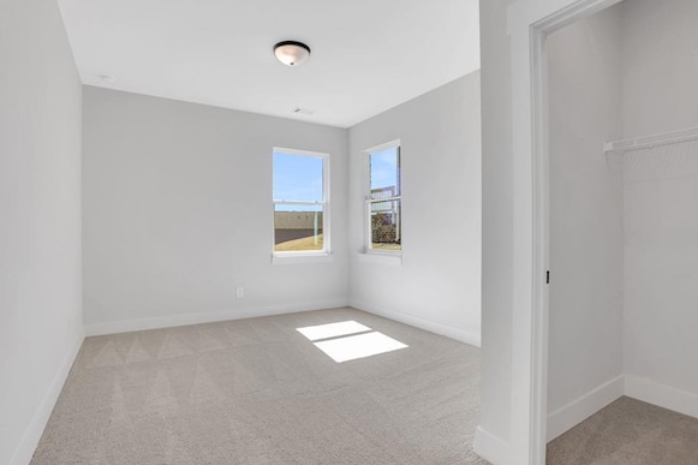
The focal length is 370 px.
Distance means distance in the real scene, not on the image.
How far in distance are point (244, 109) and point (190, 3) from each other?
221 cm

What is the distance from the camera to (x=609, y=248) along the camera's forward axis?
2.43 meters

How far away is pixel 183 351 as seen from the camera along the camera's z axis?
3.39m

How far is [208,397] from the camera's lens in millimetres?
2470

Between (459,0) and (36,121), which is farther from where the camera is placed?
(459,0)

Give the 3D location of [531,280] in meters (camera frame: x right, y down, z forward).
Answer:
(0.80, 0.21, 1.62)

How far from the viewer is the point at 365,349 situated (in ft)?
11.3

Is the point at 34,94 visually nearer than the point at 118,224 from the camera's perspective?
Yes

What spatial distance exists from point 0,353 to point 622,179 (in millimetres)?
3535

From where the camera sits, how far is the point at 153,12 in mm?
2577

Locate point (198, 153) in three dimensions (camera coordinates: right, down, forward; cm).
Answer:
(-181, -96, 446)

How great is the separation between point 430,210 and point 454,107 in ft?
3.60

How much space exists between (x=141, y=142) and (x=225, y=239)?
4.71 feet

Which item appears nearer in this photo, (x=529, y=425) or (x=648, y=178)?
(x=529, y=425)

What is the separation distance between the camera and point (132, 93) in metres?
4.09

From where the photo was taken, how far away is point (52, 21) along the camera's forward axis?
7.83 ft

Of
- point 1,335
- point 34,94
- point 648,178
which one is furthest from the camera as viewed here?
point 648,178

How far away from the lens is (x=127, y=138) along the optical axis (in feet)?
13.4

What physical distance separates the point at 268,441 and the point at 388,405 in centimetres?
79

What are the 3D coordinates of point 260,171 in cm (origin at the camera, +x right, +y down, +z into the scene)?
(-116, -80, 484)

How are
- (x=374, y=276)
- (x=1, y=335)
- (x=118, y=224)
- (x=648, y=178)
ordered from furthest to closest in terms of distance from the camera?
(x=374, y=276) > (x=118, y=224) > (x=648, y=178) > (x=1, y=335)

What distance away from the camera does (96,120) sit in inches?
155

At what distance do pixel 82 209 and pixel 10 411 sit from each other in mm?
2836
